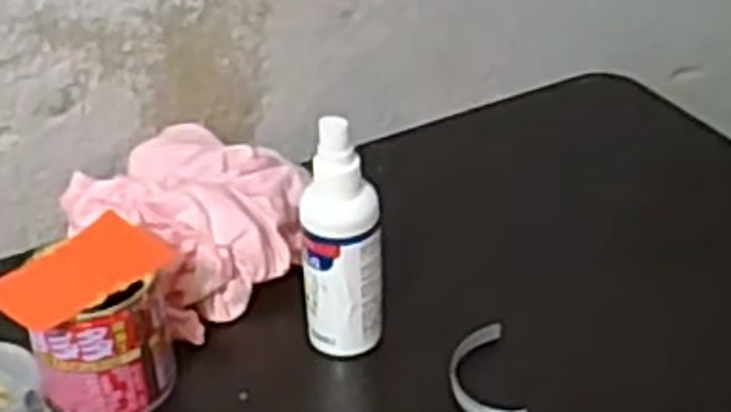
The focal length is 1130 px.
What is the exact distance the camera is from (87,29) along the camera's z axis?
0.632 meters

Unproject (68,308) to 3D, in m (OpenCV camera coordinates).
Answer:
(-0.134, 0.046, 0.509)

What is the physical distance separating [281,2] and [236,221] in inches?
5.90

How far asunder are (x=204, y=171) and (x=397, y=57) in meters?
0.176

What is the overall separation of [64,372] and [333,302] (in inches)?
5.25

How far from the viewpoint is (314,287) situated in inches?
22.40

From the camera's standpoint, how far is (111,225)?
56.3 centimetres

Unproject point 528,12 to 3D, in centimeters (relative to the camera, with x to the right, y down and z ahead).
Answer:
(11.2, -13.2, 79.0)

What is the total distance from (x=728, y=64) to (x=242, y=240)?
0.483 metres

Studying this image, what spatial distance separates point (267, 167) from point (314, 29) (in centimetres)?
10.3

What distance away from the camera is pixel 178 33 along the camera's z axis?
0.657 metres

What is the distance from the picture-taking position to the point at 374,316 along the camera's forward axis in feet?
1.916

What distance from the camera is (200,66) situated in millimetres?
675

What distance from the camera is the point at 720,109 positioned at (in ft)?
3.038

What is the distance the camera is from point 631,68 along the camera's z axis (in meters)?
0.863

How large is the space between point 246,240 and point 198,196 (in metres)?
0.035

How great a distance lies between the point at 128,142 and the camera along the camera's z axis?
677 millimetres

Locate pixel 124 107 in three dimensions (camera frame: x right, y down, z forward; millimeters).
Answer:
(-140, -57, 665)
